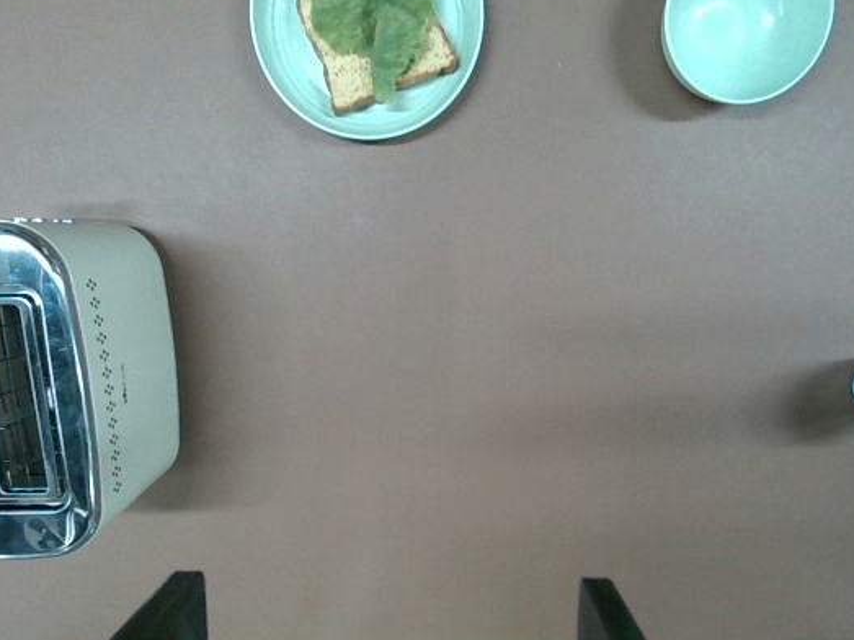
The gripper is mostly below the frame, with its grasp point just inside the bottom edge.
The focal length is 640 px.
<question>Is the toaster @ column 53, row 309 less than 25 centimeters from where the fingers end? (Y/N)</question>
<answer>N</answer>
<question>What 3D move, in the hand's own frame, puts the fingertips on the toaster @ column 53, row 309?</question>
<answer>left 25.4 centimeters, then up 8.2 centimeters, then forward 28.0 centimeters</answer>
